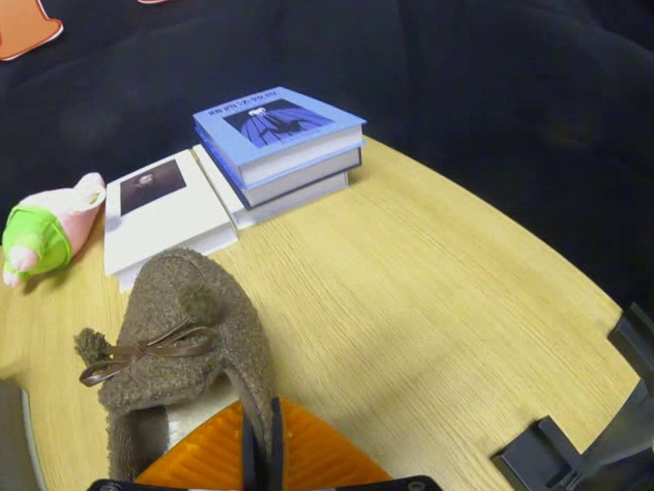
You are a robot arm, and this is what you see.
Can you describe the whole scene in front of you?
I'm looking down at a light wooden table with a curved edge, set against a dark background. Blue and white books sit toward the back, with a pink and green soft toy to their left. A brown fuzzy item with a ribbon bow is close to my orange gripper parts.
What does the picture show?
It shows a light wooden table with some books, a pink and green soft toy, and a brown fuzzy item with a bow, seen from just above a gripper.
Which is farther out, the surface at (525, 191) or the white book at (162, 211)?
the surface at (525, 191)
ok so the blue cover at (280, 144) and the surface at (147, 55), which one is further away from the camera in this shot
the surface at (147, 55)
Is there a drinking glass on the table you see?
No, I don't see a drinking glass on the table.
The wooden table at (441, 289) is how far from the camera?
31.9 centimetres
